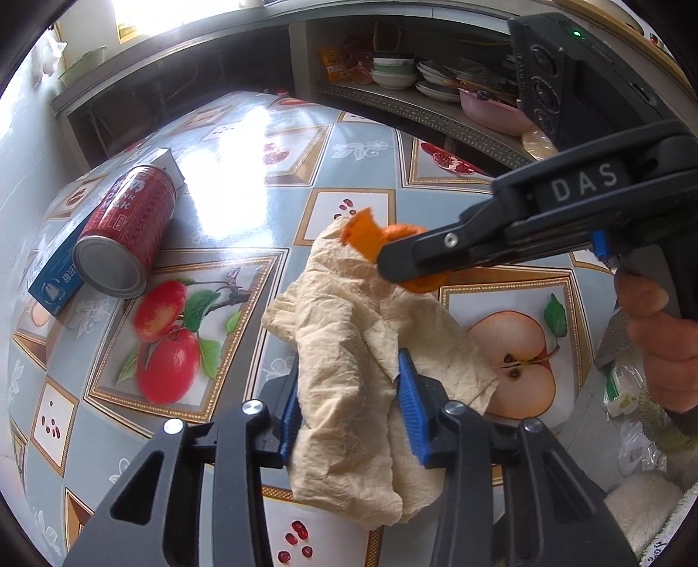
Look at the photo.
[request] the depth at point (360, 498)?
[reply] Approximately 6.9 cm.
[request] Which is at less depth: point (425, 317) or point (276, 112)?
[reply] Point (425, 317).
[request] From where this photo was taken, how far away is point (325, 128)?
[reply] Looks like 27.8 cm.
[request] How far back from the lens is point (520, 191)?
[reply] Approximately 6.3 cm.
[request] Looking at this photo, is point (370, 152) farther from the camera than point (282, 456)? Yes or no?
[reply] Yes.
